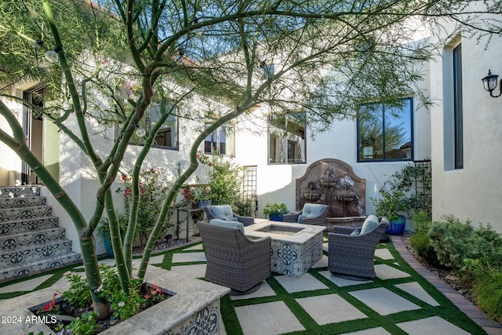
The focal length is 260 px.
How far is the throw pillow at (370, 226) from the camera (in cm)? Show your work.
Edge pixels: (359, 234), (377, 217)
True size ≈ 35.9 cm
Size in pixels = sqrt((377 - 359)^2 + (234 - 217)^2) = 25 px
Distance from the camera = focal length * true size / size in pixels = 260 * 35.9 / 25 = 373.4 cm
